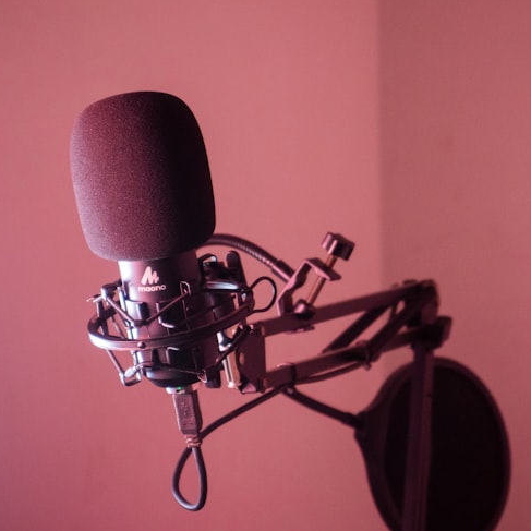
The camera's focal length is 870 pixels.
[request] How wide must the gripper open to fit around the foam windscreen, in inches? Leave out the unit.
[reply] 3.0
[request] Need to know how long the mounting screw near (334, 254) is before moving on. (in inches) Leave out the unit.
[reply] 2.2
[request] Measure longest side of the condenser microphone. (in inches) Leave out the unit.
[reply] 6.7
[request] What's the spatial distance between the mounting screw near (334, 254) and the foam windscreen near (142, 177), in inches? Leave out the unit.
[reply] 6.2
